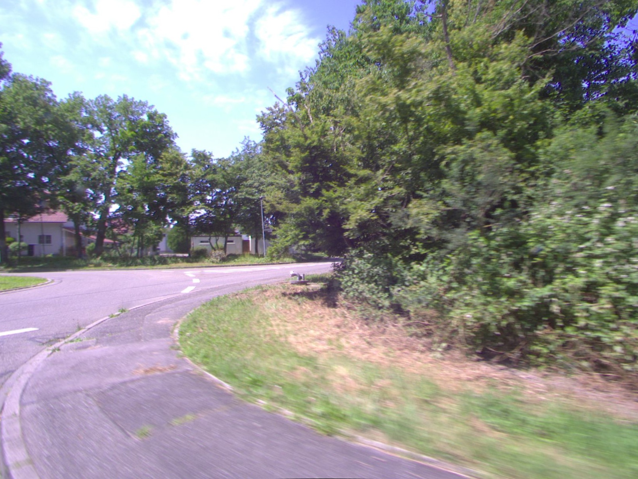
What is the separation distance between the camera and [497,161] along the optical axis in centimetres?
614

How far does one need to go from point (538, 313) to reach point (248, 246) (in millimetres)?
42621

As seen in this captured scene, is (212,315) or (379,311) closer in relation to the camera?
(212,315)

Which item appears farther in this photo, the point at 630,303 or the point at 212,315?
the point at 212,315

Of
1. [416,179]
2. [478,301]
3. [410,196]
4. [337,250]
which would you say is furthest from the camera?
[337,250]

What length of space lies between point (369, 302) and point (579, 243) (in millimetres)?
4493

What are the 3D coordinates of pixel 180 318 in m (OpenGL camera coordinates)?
(-2.57, -1.40, -7.23)

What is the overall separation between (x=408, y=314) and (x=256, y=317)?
10.4ft

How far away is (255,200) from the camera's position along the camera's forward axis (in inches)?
1348

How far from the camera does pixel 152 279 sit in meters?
16.6

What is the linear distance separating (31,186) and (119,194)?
6.03 meters

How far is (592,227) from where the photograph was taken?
6154mm

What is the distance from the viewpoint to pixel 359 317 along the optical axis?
885 centimetres

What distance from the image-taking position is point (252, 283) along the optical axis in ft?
45.9

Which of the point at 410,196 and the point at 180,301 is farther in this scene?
the point at 410,196

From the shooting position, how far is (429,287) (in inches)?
322

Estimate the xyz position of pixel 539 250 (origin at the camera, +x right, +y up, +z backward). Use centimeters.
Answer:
(367, -18, -649)

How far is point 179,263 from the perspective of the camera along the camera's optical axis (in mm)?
27912

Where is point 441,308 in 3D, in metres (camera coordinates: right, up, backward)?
(2.31, -1.26, -7.34)

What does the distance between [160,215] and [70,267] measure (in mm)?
10713

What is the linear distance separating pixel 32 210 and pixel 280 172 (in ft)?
91.5

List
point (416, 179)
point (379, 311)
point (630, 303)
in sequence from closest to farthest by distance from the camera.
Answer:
point (630, 303) → point (379, 311) → point (416, 179)

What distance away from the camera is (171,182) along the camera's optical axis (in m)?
30.0
